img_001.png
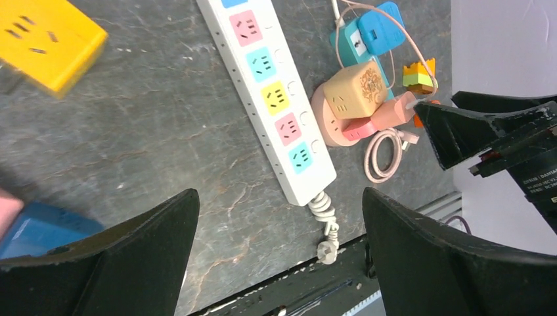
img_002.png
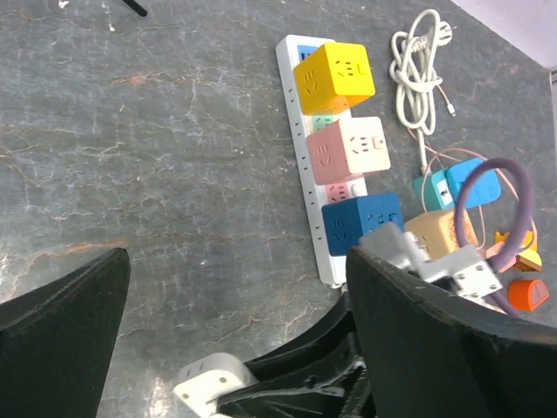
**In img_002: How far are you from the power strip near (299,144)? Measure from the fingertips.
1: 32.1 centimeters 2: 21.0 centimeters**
1

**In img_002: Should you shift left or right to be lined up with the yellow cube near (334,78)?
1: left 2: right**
2

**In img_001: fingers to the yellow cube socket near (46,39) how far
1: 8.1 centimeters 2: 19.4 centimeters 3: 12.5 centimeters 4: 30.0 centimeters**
2

